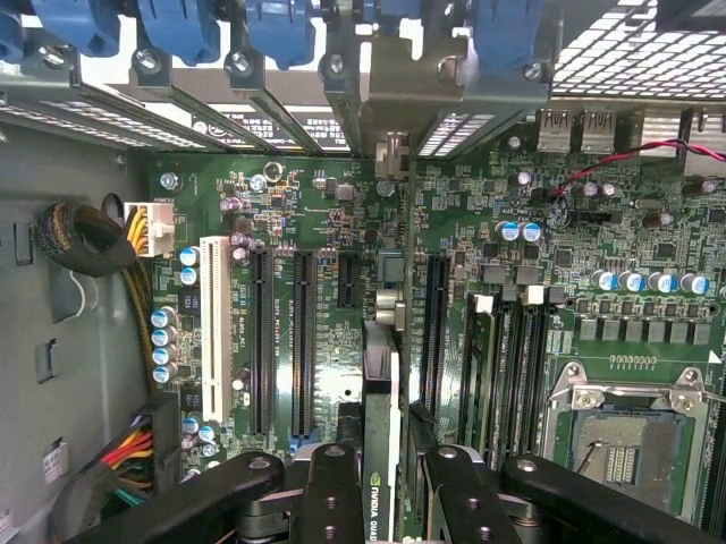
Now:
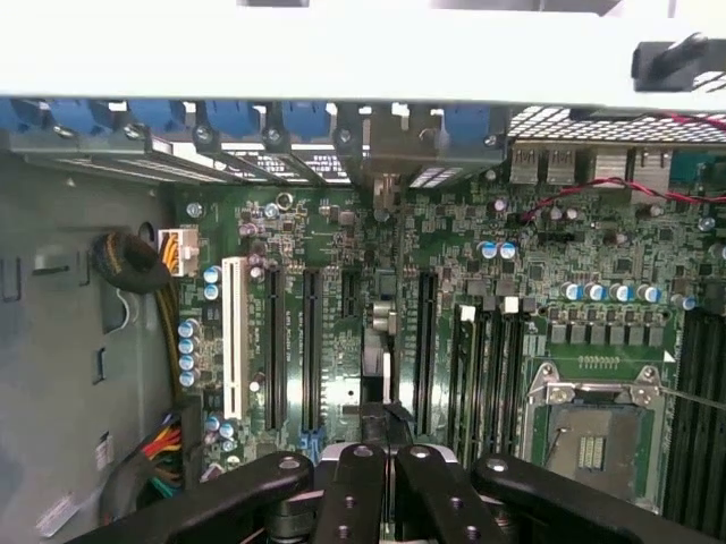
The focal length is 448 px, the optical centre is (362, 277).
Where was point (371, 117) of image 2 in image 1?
[372, 40]
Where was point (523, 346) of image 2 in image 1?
[546, 342]
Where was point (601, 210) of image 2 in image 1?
[642, 186]
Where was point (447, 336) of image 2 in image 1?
[459, 329]
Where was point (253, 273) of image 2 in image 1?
[236, 255]
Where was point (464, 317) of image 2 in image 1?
[480, 309]
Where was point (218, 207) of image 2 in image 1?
[197, 179]
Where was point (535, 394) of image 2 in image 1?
[559, 398]
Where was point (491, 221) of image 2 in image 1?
[513, 198]
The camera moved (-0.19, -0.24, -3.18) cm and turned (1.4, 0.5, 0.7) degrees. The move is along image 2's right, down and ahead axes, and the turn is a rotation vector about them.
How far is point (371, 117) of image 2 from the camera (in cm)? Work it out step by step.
Match in image 1: (372, 40)
Lens distortion: small
Without the rotation = (372, 40) rotated by (-1.4, -0.5, -0.7) degrees = (365, 54)
Parallax in y = 54 - 117 = -63 px
Pixels from centre = 54 - 277 = -223 px
Depth = (focal length * move down - pixels from centre * move ahead) / parallax = (448 * (-0.24) - (-223) * (-3.18)) / (-63) = (-107.52 - 709.14) / (-63) = -816.66 / (-63) = 13.0 cm
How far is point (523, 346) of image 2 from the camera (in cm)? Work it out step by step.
Match in image 1: (546, 342)
Lens distortion: small
Without the rotation = (546, 342) rotated by (-1.4, -0.5, -0.7) degrees = (543, 351)
Parallax in x = 543 - 523 = 20 px
Pixels from centre = 543 - 362 = 181 px
Depth = (focal length * move right - pixels from centre * move ahead) / parallax = (448 * (-0.19) - 181 * (-3.18)) / 20 = (-85.12 - (-575.58)) / 20 = 490.46 / 20 = 24.5 cm
